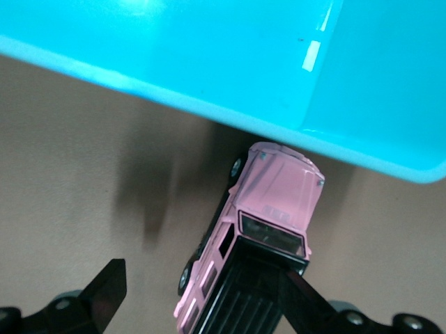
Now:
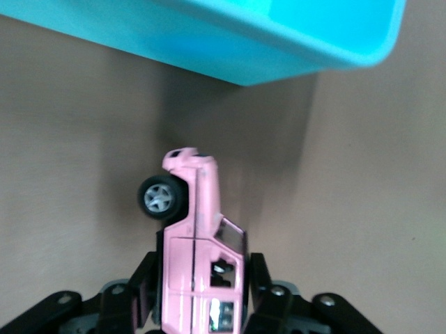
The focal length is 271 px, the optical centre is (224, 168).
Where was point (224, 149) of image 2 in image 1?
hidden
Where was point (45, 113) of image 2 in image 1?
[95, 154]
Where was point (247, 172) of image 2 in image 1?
hidden
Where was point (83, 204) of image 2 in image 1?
[121, 239]
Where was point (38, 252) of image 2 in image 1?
[80, 278]
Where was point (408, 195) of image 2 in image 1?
out of view
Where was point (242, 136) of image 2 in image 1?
hidden
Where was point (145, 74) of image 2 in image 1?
[189, 120]
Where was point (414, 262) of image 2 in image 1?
out of view
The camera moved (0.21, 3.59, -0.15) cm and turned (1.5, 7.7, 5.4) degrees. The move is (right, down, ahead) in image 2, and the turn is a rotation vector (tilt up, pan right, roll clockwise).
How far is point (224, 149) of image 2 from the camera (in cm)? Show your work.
In image 1: hidden, so can't triangulate
Depth ≈ 18.7 cm
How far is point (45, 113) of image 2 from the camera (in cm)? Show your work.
In image 1: (95, 154)
Lens distortion: small
Corrected for the turn = (95, 154) rotated by (-1.5, -7.7, -5.4) degrees = (47, 175)
Shift in y = 175 − 113 = 62 px
Pixels from centre = 175 − 168 = 7 px
Depth = (focal length × move down − pixels from centre × move ahead) ÷ shift = (271 × 3.59 − 7 × (-0.15)) ÷ 62 = (972.89 − (-1.05)) ÷ 62 = 973.94 ÷ 62 = 15.7 cm
